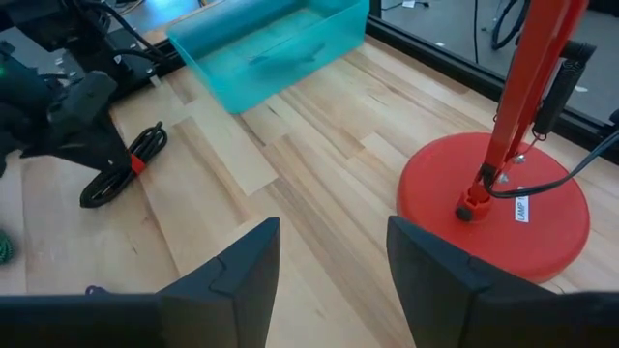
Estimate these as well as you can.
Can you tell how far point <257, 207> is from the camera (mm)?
327 mm, roughly.

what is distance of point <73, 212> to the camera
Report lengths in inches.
The camera is 14.4 in from point <73, 212>.

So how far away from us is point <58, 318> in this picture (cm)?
It's 3.5 cm away.

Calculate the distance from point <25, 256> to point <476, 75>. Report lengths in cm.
Best guess: 54.7 cm.

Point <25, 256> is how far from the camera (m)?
0.337 m or so.

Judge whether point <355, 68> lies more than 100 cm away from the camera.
No.

